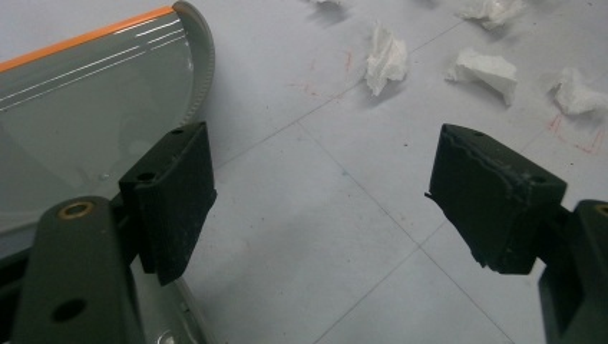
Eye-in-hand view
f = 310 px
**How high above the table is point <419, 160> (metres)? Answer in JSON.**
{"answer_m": 0.000}

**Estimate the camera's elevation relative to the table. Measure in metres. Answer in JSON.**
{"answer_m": 0.142}

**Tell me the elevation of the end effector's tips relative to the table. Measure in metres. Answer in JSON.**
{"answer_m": 0.051}

